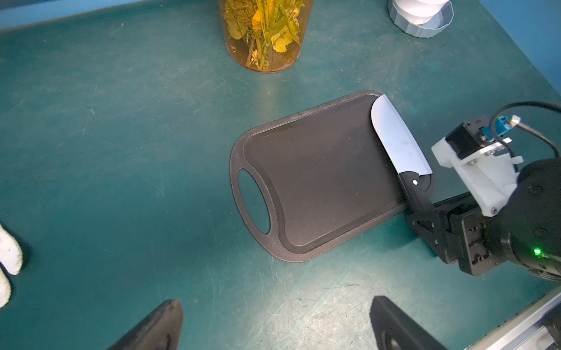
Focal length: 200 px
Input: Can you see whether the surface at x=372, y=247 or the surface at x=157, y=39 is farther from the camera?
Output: The surface at x=157, y=39
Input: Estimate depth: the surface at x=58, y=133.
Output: Around 281 mm
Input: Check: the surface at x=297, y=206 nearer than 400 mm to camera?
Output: Yes
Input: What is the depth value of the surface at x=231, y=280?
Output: Around 252 mm
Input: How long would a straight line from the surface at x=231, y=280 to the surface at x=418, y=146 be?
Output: Around 345 mm
